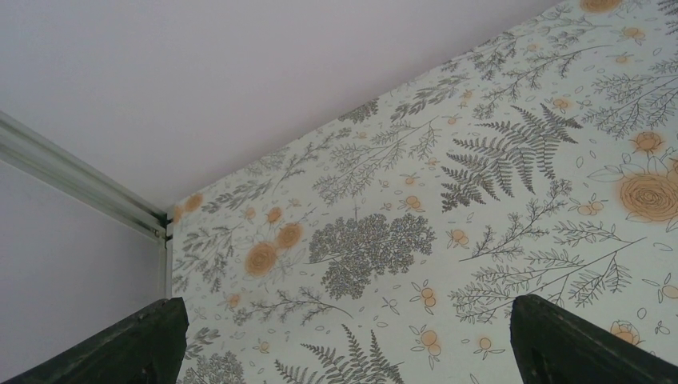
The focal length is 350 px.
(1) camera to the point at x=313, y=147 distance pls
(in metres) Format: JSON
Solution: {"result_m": 0.45}
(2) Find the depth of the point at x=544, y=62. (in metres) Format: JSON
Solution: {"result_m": 0.39}
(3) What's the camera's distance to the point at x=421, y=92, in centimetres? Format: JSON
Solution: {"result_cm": 43}
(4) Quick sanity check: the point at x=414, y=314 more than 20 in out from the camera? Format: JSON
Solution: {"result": false}
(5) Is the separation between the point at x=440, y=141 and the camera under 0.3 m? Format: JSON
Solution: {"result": false}
